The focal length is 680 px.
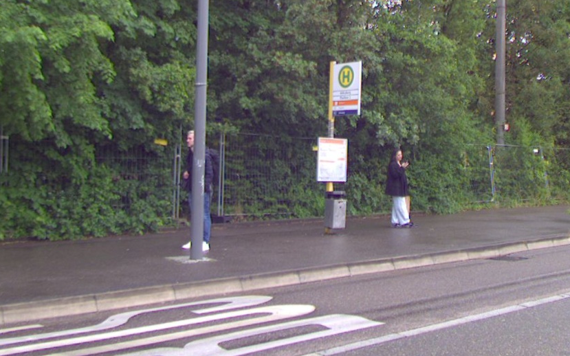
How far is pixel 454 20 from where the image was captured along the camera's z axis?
22.2m

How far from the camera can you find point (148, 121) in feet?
44.1

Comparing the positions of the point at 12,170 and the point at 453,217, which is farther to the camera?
the point at 453,217

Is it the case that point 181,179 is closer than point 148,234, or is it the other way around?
point 181,179

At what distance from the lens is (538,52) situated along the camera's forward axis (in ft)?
93.4

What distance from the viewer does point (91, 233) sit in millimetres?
12791

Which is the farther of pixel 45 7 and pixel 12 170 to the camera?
pixel 12 170

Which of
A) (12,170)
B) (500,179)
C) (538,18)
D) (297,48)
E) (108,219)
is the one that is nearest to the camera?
(12,170)

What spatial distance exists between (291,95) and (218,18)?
9.57 ft

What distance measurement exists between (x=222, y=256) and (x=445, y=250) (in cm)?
389

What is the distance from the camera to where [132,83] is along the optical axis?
12.8 meters

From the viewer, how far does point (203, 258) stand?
33.2 ft

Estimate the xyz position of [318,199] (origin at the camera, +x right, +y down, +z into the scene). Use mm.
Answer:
(831, 517, 17181)

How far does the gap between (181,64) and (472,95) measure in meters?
14.7

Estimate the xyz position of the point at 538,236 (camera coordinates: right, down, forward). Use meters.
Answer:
(5.11, 1.13, 13.67)

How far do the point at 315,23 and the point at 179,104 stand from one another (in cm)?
386

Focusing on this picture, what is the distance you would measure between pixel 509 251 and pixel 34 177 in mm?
9022

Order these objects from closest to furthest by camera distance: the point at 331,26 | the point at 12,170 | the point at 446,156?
1. the point at 12,170
2. the point at 331,26
3. the point at 446,156

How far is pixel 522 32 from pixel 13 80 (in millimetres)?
20601

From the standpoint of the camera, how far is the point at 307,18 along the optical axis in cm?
1514

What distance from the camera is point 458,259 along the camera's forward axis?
38.2 feet

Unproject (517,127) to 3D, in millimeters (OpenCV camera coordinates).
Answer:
(8139, -1696, 23725)

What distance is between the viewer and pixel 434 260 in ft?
37.3
